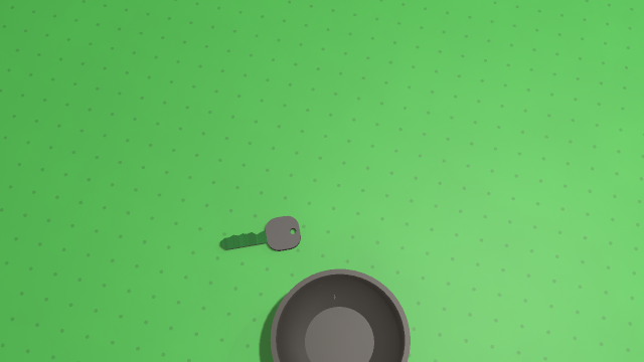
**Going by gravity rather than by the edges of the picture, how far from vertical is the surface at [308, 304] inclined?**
51°

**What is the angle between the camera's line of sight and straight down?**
19°

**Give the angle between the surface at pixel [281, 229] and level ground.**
0°

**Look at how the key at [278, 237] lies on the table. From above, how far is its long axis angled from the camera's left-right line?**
10°

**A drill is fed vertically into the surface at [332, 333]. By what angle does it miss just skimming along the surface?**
90°

